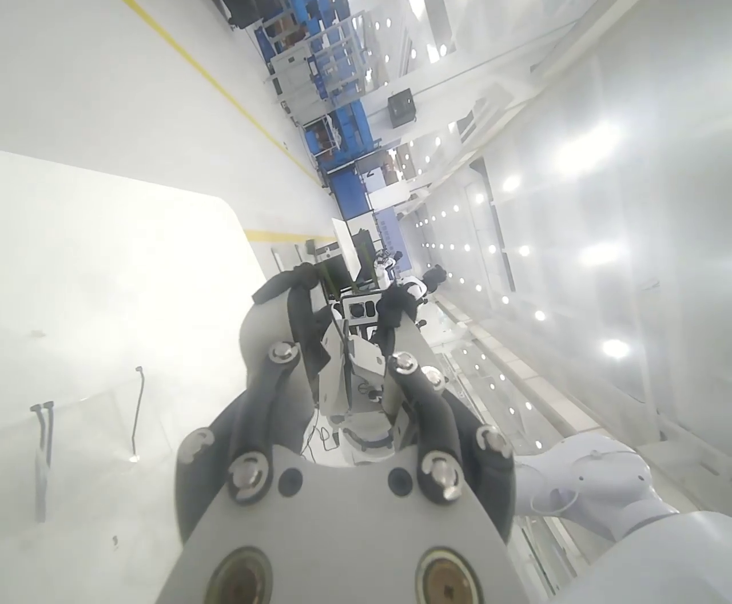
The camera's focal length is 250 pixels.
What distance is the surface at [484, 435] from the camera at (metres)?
Roughly 0.070 metres.

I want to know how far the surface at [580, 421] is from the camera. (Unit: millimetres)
I'd estimate 4523 millimetres.

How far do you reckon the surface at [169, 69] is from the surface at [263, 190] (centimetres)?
Roughly 107.4 centimetres in a straight line.

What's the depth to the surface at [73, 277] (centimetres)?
It's 28.2 centimetres away.

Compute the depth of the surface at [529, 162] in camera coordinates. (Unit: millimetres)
Approximately 4634 millimetres.

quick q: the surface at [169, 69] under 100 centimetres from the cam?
nope

